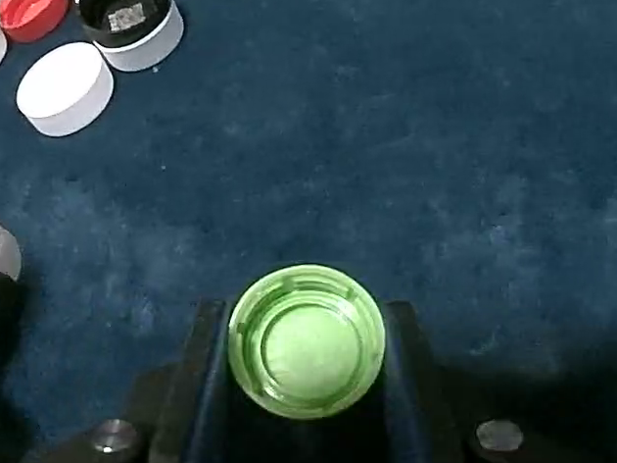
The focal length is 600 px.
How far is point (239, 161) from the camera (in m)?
0.161
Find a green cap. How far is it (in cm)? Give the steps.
Pixel: (307, 354)
Endpoints: (307, 265), (307, 420)
Size in pixels = 420 - 265 = 155 px
Actual size ≈ 3.0 cm
Distance = focal length * actual size / size in pixels = 600 * 3.0 / 155 = 11.6 cm
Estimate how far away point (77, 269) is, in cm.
15.8
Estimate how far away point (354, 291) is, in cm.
11.2
